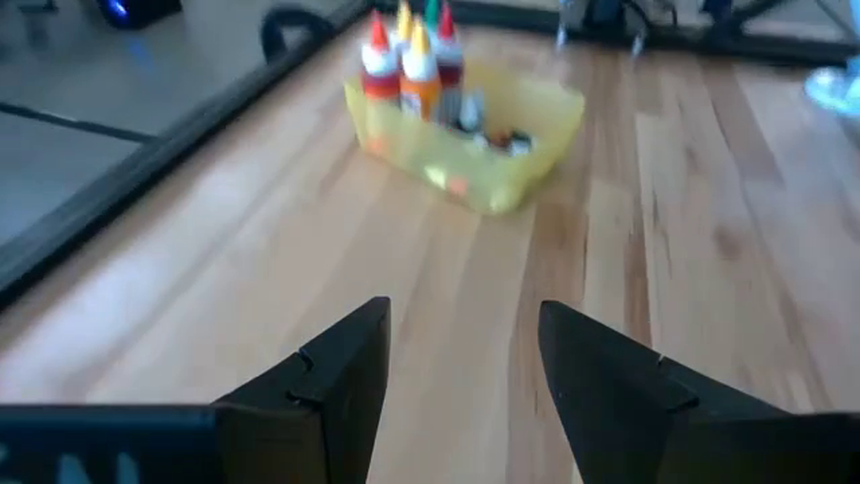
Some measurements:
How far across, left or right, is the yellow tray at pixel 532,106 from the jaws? Right: 84mm
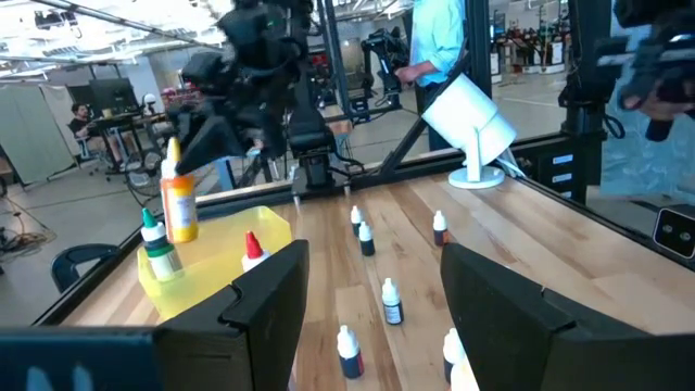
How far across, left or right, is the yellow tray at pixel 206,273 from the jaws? Left: 184mm
